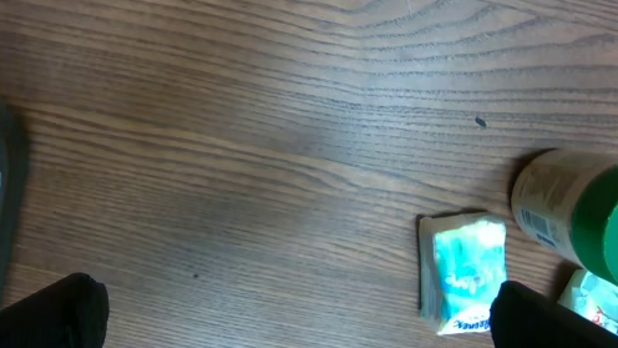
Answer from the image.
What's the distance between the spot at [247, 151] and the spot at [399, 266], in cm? 13.2 centimeters
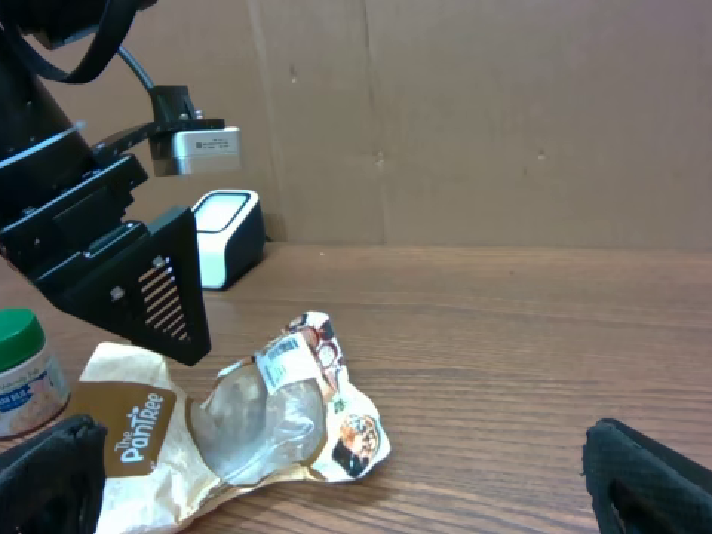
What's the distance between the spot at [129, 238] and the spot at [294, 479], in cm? 19.8 centimeters
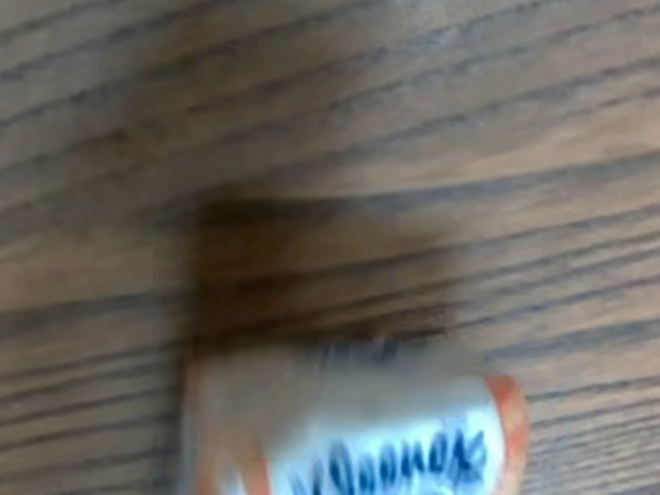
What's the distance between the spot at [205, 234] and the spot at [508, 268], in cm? 5.3 centimeters
